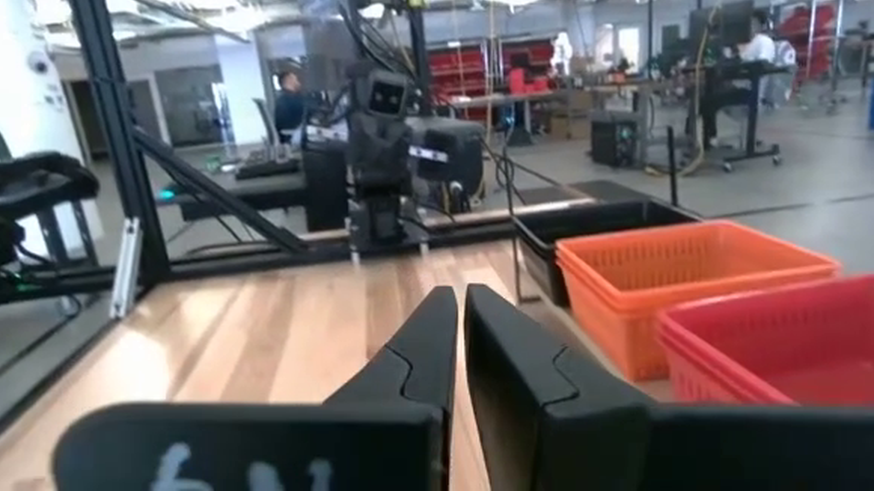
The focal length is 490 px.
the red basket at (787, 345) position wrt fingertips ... 23.1cm to the right; 12.8cm down; 17.0cm forward.
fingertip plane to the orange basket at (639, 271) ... 29.4cm.
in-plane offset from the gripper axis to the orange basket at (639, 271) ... 19.0cm to the right; 13.5cm down.
